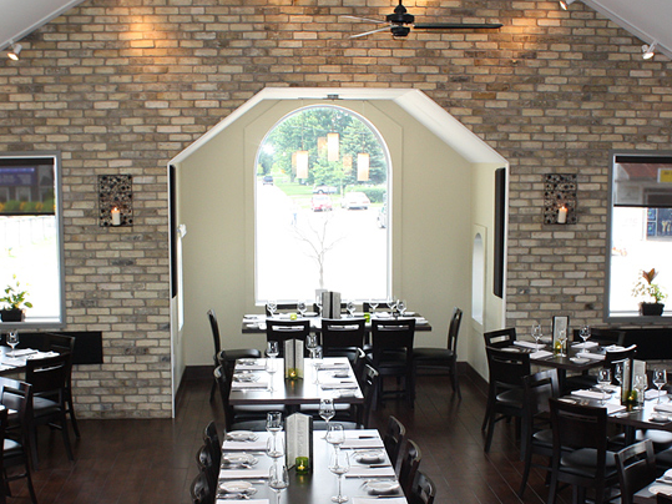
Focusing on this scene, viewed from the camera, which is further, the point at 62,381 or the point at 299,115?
the point at 299,115

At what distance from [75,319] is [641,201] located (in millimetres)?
6288

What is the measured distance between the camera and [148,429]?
8545 millimetres

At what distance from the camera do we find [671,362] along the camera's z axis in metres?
9.47

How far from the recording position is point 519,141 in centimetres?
907

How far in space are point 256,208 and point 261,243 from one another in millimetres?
491

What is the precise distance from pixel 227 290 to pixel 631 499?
6.62 metres

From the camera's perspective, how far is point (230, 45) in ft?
28.2

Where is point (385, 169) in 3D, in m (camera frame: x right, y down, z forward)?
(0.66, -1.10, 11.14)

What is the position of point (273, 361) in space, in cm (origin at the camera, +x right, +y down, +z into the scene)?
(-58, 102, 780)

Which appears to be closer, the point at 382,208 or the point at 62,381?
the point at 62,381

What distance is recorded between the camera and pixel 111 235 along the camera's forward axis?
28.8 feet

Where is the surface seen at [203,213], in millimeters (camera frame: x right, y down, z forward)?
(-1700, -489, 10717)

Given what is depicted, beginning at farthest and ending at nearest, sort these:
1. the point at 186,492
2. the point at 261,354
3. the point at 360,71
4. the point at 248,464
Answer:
the point at 261,354 → the point at 360,71 → the point at 186,492 → the point at 248,464

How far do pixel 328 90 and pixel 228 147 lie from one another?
2.31 meters

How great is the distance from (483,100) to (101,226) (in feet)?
13.9

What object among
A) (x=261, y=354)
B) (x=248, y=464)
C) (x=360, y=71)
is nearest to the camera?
(x=248, y=464)

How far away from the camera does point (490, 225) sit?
10.1 metres

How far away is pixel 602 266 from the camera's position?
9.29 m

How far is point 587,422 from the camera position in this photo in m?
6.02

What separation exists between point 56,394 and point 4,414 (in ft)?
7.15

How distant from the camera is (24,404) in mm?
6494

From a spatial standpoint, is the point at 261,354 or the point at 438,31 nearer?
the point at 438,31
